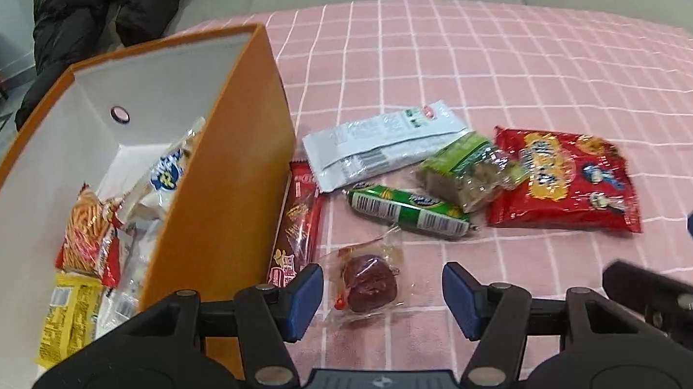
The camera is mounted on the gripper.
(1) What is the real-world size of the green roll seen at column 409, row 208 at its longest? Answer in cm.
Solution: Around 8.8 cm, longest side.
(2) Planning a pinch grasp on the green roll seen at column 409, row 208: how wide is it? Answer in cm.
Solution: The green roll seen at column 409, row 208: about 2.5 cm.
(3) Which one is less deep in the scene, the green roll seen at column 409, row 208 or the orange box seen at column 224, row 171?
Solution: Should be the orange box.
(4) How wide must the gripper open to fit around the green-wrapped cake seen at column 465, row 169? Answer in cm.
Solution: I'd put it at 5.9 cm.
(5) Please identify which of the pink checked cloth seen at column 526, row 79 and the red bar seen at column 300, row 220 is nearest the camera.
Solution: The red bar, by the look of it.
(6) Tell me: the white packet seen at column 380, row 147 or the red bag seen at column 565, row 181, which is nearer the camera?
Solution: That's the red bag.
